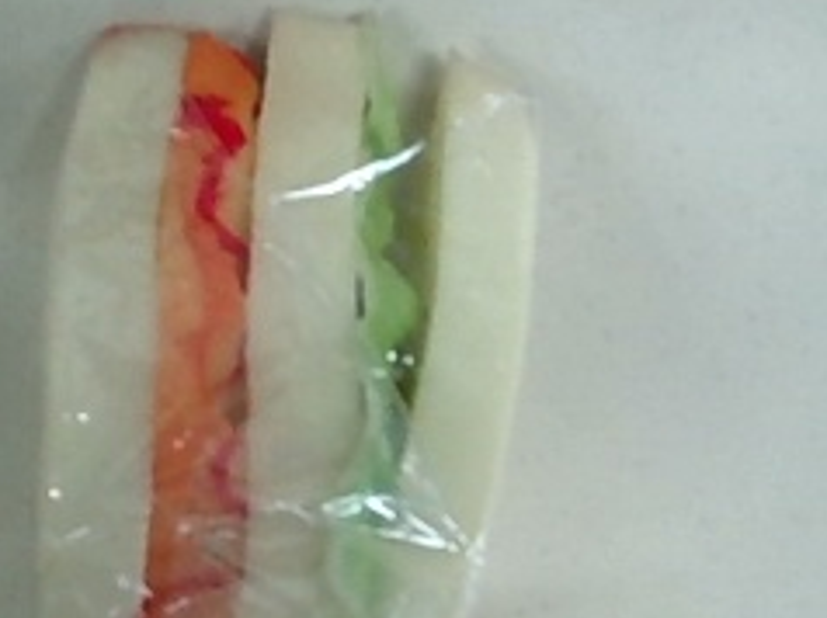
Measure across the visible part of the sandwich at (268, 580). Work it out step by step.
Physical size ≈ 4.6 cm
Endpoints: (41, 575), (472, 586)
Apparent size = √((472 − 41)² + (586 − 575)²) = 431 px
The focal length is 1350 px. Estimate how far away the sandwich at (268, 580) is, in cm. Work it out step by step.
Distance = focal length × physical size / apparent size = 1350 × 4.6 / 431 = 14.4 cm
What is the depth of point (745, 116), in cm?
18.2
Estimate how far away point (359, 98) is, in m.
0.164
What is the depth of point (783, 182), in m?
0.186
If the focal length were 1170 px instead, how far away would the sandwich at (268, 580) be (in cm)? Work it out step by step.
Distance = focal length × physical size / apparent size = 1170 × 4.6 / 431 = 12.5 cm
